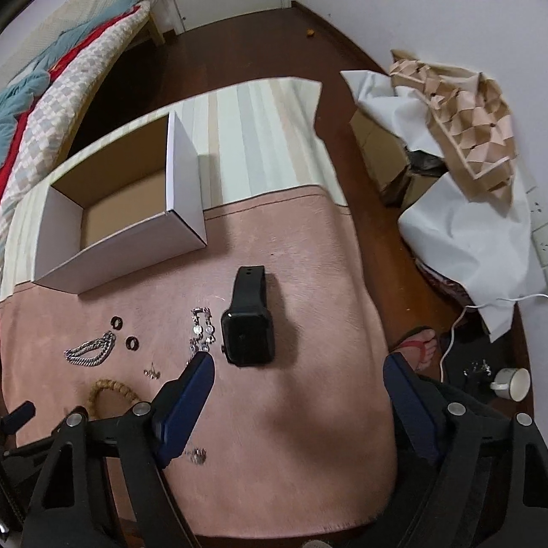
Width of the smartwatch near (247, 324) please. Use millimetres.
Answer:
32 millimetres.
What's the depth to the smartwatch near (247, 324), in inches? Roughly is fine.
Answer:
6 inches.
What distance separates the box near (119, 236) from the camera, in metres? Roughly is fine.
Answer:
0.16 metres.
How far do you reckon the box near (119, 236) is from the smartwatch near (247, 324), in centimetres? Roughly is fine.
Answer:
12 centimetres.
